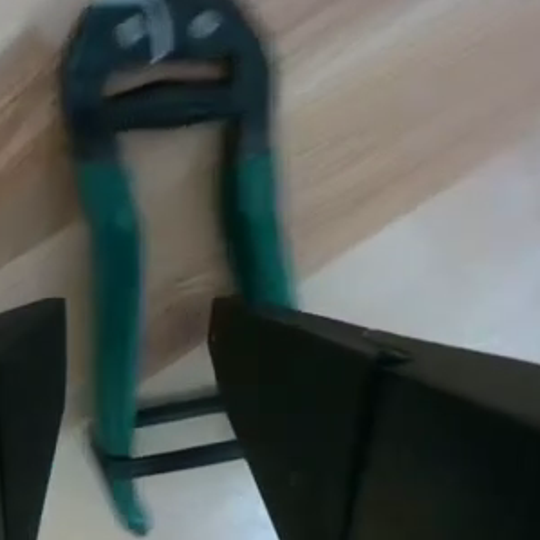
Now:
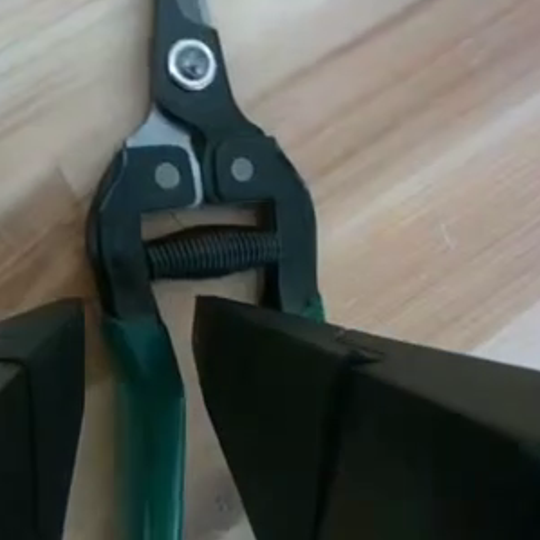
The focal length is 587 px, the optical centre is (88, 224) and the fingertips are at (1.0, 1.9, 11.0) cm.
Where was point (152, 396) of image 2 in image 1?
[120, 248]
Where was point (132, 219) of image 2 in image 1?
[98, 76]
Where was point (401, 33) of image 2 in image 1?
out of view
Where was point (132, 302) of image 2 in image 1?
[101, 149]
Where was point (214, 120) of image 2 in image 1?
out of view
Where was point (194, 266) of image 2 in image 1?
[160, 118]
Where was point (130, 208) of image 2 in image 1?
[96, 66]
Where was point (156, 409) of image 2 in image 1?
[123, 259]
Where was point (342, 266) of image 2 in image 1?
[304, 118]
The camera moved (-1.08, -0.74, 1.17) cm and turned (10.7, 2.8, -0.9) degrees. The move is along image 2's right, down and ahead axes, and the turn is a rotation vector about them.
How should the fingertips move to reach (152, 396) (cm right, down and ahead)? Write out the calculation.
Match in image 1: (120, 248)
Lens distortion: small
Without the rotation = (120, 248) rotated by (-10.7, -2.8, 0.9) degrees = (90, 360)
Shift in x = 90 − 152 = -62 px
Pixels from centre = 90 − 88 = 2 px
Depth = (focal length × move right − pixels from centre × move ahead) / shift = (587 × (-1.08) − 2 × 1.17) / (-62) = (-633.96 − 2.34) / (-62) = -636.3 / (-62) = 10.3 cm
Right of the camera = (x − centre x) × depth / focal length = (152 − 88) × 10.3 / 587 = 1.1 cm
Down from the camera = (y − centre y) × depth / focal length = (396 − 224) × 10.3 / 587 = 3.0 cm
From the fingertips = (right, down, depth) − fingertips = (1.1, 3.0, 10.3) − (1.0, 1.9, 11.0) = (0.1, 1.1, -0.7) cm
Between the fingers? yes
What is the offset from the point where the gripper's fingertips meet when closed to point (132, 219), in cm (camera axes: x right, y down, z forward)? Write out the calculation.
Match in image 1: (98, 76)
Lens distortion: small
Without the rotation = (98, 76) rotated by (-10.7, -2.8, 0.9) degrees = (71, 189)
Shift in x = 71 − 132 = -61 px
Pixels from centre = 71 − 88 = -17 px
Depth = (focal length × move right − pixels from centre × move ahead) / shift = (587 × (-1.08) − (-17) × 1.17) / (-61) = (-633.96 − (-19.89)) / (-61) = -614.07 / (-61) = 10.1 cm
Right of the camera = (x − centre x) × depth / focal length = (132 − 88) × 10.1 / 587 = 0.8 cm
Down from the camera = (y − centre y) × depth / focal length = (219 − 224) × 10.1 / 587 = -0.1 cm
From the fingertips = (right, down, depth) − fingertips = (0.8, -0.1, 10.1) − (1.0, 1.9, 11.0) = (-0.2, -2.0, -0.9) cm
Between the fingers? no
